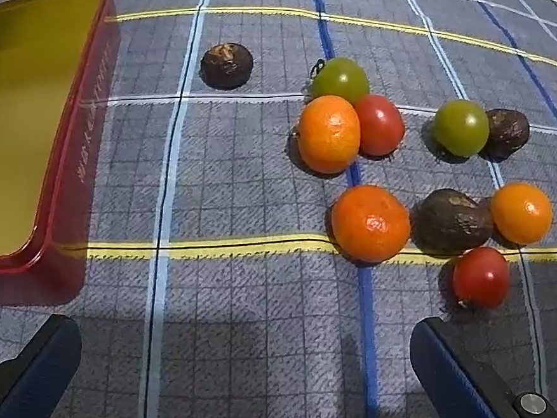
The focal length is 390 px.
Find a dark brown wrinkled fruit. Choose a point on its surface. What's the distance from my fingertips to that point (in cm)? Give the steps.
Where the fingertips would meet: at (242, 305), depth ≈ 13.1 cm
Dark brown wrinkled fruit: at (227, 65), depth ≈ 24.0 cm
Ahead = object depth - fingertip depth = 24.0 - 13.1 = 10.9 cm
Right of the fingertips ≈ -1.0 cm
Down from the fingertips ≈ -12.4 cm
Straight-line distance = √(ahead² + right² + down²) = √(10.9² + (-1.0)² + (-12.4)²) = 16.5 cm
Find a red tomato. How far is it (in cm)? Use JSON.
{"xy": [382, 128], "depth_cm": 20.3}
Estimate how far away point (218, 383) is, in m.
0.15
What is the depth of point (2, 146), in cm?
22.9
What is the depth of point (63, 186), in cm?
16.4
